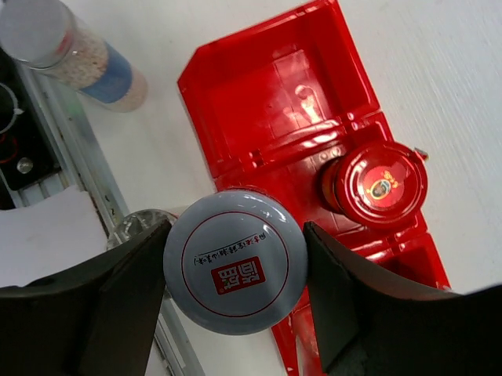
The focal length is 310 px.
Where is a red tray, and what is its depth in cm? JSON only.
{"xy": [278, 93], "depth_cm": 35.9}
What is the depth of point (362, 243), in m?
0.287
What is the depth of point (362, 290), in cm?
7.1
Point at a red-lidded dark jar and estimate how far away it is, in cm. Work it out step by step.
Pixel: (375, 184)
Edge pixels: (374, 142), (374, 227)
Size in pixels = 227 − 142 = 85 px
True size ≈ 6.2 cm
Distance = focal length × true size ÷ size in pixels = 310 × 6.2 ÷ 85 = 22.6 cm
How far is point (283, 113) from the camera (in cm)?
35.9
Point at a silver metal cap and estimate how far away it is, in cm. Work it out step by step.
Pixel: (236, 251)
Edge pixels: (235, 190), (235, 334)
Size in pixels = 334 − 190 = 144 px
True size ≈ 5.9 cm
Distance = focal length × true size ÷ size in pixels = 310 × 5.9 ÷ 144 = 12.7 cm
